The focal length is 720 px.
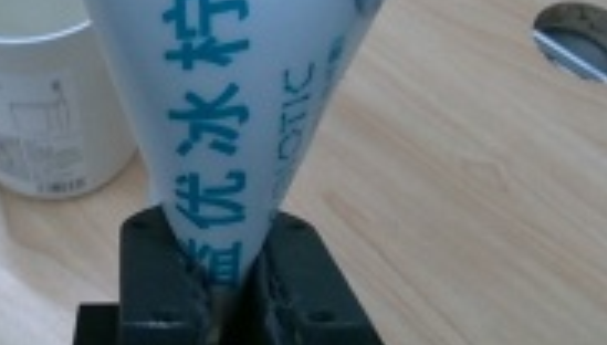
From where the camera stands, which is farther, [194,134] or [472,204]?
[472,204]

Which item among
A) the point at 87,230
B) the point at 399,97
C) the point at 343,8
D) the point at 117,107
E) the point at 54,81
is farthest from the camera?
the point at 399,97

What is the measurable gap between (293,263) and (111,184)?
0.210m

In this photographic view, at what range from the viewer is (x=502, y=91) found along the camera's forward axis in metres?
0.351

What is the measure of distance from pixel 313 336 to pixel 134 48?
35 mm

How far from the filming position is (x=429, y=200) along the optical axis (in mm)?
310

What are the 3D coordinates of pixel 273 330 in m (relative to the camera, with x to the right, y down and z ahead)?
(-0.004, 0.018, 0.083)

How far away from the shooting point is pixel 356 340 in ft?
0.258

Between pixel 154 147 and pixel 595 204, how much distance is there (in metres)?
0.281

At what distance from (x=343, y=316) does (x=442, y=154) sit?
25.2 centimetres

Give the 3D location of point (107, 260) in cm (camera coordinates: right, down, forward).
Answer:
(-7.5, 3.4, 26.7)

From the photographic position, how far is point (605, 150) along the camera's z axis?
13.46 inches

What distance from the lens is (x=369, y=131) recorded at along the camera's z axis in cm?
32.5

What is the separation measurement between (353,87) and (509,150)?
0.071 m

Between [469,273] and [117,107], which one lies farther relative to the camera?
[469,273]

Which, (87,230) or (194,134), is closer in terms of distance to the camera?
(194,134)

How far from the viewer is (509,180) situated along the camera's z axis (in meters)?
0.323

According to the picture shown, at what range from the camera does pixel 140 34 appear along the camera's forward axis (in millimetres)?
66

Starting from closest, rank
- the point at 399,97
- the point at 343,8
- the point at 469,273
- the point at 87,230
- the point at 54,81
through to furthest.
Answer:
the point at 343,8 < the point at 54,81 < the point at 87,230 < the point at 469,273 < the point at 399,97

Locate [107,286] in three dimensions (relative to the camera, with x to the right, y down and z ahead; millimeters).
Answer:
(-73, 43, 261)

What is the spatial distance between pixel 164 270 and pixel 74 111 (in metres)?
0.158

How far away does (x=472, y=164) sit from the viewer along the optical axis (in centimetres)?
32.5

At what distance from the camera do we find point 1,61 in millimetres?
198
